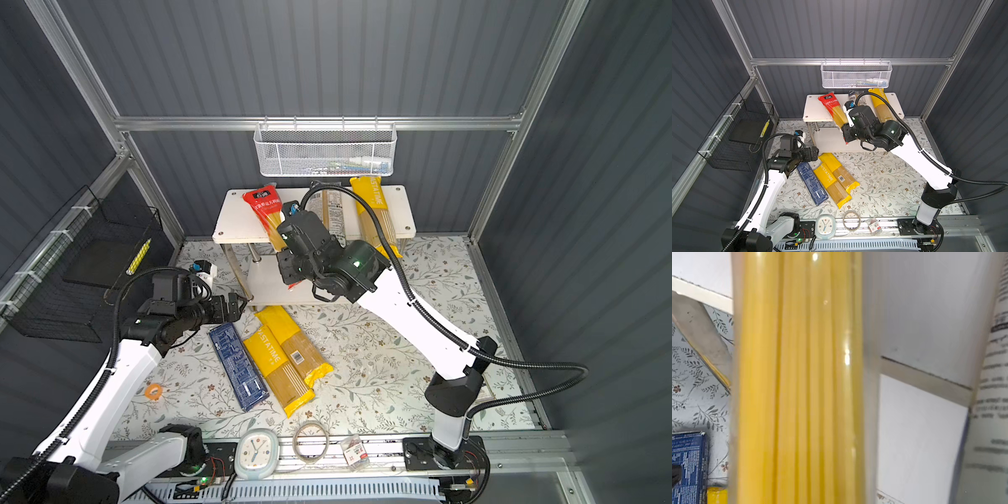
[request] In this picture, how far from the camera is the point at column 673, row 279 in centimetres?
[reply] About 18 cm
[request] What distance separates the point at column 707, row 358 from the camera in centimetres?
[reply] About 31 cm
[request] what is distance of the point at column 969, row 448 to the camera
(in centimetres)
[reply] About 12 cm
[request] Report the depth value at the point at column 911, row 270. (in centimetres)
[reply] About 17 cm
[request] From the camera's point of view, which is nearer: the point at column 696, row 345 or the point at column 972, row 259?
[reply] The point at column 972, row 259
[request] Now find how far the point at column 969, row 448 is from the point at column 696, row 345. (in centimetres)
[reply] About 26 cm
